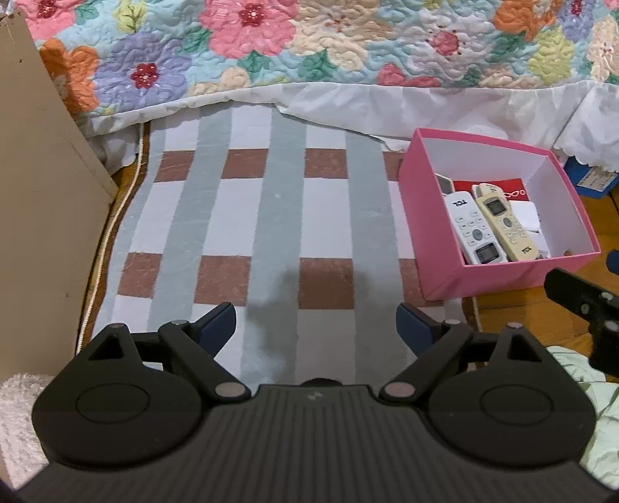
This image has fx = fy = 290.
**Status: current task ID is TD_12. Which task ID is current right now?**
TD_12

**Figure out whether the pink box at x=499, y=277 or the checked rug at x=271, y=217 is nearer the camera.**
The pink box

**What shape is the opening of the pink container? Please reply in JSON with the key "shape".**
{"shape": "rectangular"}

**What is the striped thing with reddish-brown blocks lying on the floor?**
A rug

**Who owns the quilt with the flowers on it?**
I can't tell from the photo who owns the quilt.

**Estimate how far from the lens the red card at x=514, y=185 is.**
42.4cm

